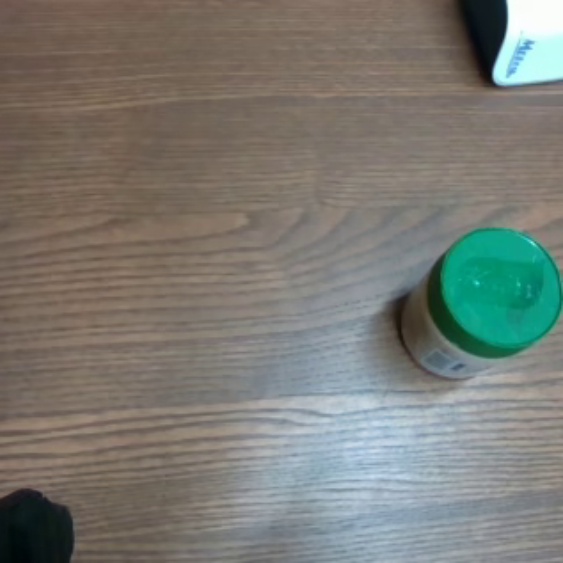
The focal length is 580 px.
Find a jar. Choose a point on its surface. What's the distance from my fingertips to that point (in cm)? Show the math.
Where the fingertips would meet: at (332, 525), depth ≈ 9.5 cm
Jar: at (487, 299), depth ≈ 28.7 cm
Ahead = object depth − fingertip depth = 28.7 − 9.5 = 19.2 cm
Right of the fingertips ≈ 7.5 cm
Down from the fingertips ≈ -4.5 cm
Total distance = √(ahead² + right² + down²) = √(19.2² + 7.5² + (-4.5)²) = 21.1 cm
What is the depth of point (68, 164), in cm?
36.9
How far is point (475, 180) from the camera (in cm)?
40.5
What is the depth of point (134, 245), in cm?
35.9
